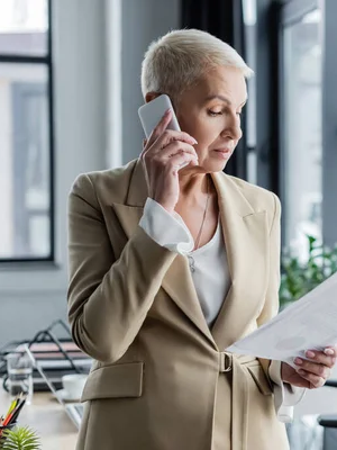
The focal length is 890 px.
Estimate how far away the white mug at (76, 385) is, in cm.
284.3
